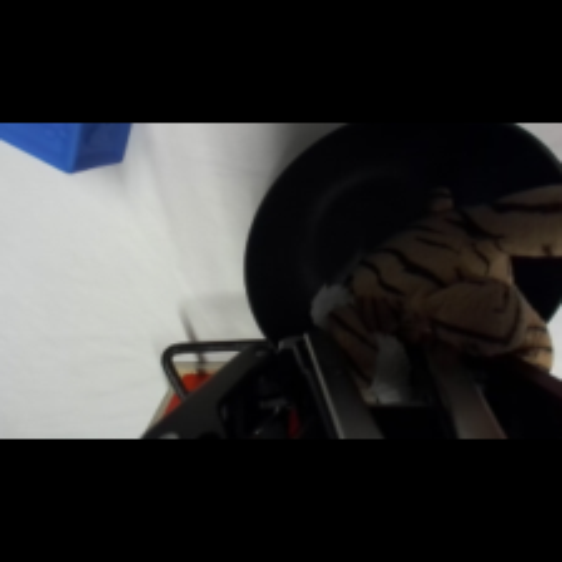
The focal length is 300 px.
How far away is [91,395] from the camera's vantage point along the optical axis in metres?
0.32

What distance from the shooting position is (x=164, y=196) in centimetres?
22.3

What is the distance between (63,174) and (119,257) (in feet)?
0.23

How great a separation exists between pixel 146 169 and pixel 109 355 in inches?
7.27

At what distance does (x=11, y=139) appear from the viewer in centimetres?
16.3

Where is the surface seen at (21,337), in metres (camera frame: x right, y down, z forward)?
(-0.253, 0.051, 0.294)

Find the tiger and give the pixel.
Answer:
(445, 282)

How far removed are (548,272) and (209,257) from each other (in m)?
0.22

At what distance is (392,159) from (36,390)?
40.8 cm

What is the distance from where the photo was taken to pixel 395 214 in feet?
0.69

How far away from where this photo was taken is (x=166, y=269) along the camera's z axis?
249mm

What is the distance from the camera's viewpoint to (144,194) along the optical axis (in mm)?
223

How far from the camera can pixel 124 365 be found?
29.8 cm

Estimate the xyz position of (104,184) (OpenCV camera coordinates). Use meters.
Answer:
(-0.131, -0.074, 0.223)

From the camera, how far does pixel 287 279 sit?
21.2 centimetres

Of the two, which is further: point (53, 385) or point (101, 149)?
point (53, 385)

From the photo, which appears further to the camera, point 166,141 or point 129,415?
point 129,415

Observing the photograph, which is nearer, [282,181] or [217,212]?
[282,181]
